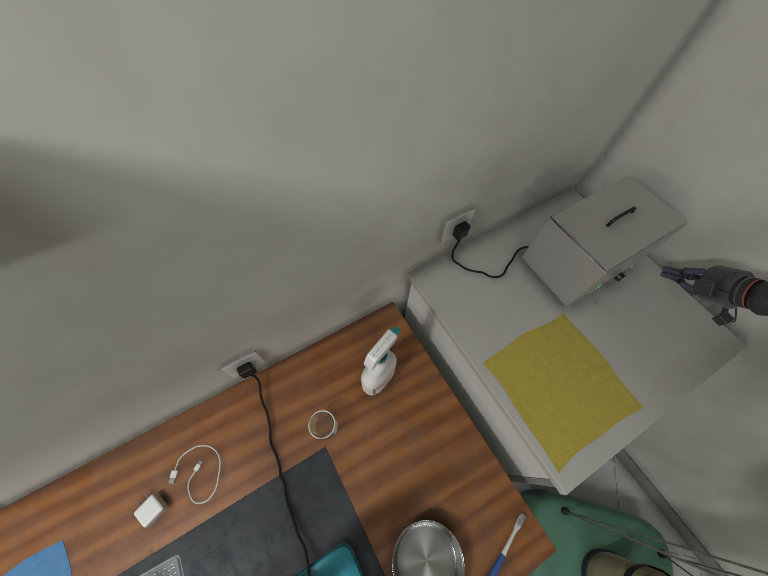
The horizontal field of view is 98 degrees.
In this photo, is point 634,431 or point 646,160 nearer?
point 634,431

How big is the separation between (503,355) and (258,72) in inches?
28.82

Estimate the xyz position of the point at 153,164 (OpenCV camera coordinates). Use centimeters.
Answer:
(-23.8, -12.7, 34.7)

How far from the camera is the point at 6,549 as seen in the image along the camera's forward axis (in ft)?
2.378

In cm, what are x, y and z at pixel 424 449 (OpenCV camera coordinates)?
(10.0, 40.0, 83.3)

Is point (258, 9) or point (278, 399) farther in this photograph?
point (278, 399)

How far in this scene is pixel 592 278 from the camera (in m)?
0.748

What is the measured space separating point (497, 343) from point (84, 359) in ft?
2.630

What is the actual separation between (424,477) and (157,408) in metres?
0.646

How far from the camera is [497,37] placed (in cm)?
44.8

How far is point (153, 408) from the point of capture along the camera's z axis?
769mm

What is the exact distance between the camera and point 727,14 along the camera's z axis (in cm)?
64.6

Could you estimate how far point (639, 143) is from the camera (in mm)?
878

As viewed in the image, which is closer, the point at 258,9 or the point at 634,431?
the point at 258,9

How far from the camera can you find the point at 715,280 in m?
0.704

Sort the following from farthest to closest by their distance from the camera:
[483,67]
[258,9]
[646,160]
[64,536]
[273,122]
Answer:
[646,160]
[64,536]
[483,67]
[273,122]
[258,9]

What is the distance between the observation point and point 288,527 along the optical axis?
0.752m

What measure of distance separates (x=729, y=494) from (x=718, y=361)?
674 millimetres

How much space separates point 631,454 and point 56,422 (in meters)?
1.915

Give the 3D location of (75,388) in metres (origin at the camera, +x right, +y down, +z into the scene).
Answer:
(-0.520, 0.169, 0.567)

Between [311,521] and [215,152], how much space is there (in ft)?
2.557

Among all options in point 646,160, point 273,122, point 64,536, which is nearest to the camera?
point 273,122

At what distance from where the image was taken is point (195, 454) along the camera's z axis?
81.7cm
